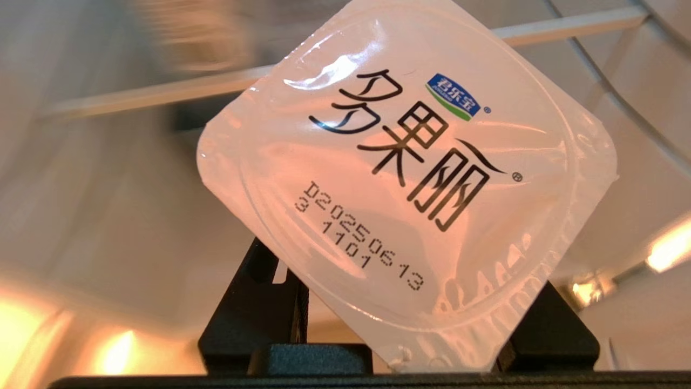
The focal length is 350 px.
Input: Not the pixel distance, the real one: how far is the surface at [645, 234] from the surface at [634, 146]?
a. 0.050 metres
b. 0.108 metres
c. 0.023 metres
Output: a.
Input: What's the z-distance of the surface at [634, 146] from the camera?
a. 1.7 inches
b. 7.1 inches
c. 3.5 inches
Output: b.
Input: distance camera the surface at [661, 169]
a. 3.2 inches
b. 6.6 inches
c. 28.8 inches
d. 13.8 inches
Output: b.
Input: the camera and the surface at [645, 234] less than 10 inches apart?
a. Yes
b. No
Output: a.
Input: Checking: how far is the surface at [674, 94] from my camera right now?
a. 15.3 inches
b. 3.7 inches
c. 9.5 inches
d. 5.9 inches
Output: d.
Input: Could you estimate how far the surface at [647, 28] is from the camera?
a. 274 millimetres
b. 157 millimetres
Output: b.
